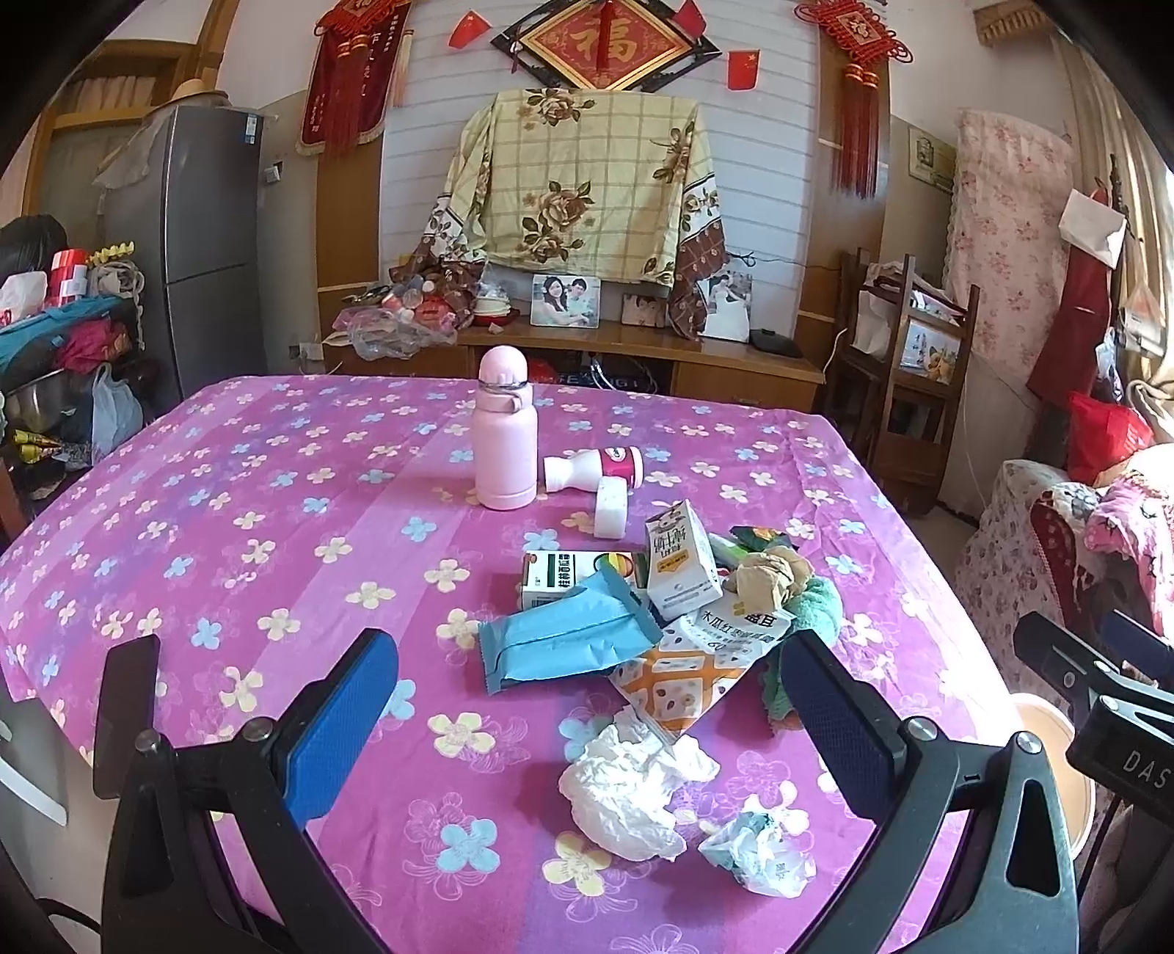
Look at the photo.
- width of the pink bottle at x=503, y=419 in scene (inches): 2.6
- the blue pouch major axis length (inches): 4.8
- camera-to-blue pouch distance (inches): 11.9
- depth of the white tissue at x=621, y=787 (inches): 8.2
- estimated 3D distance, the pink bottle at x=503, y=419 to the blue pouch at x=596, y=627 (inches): 8.9
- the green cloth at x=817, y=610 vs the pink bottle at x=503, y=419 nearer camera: green cloth
